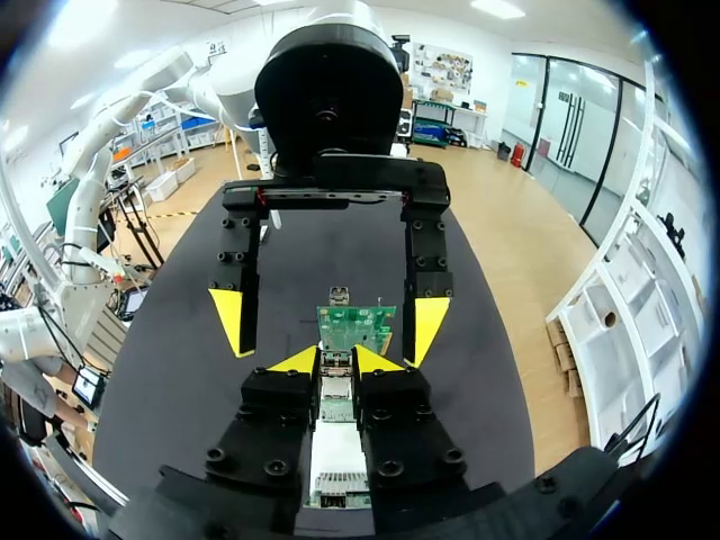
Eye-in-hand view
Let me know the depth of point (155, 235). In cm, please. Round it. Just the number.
173

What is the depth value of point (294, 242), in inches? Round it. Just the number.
19

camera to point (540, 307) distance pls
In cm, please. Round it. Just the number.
117

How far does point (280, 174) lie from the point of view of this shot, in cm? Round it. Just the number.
13

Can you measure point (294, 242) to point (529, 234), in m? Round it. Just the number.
2.21

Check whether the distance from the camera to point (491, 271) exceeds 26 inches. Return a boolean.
true

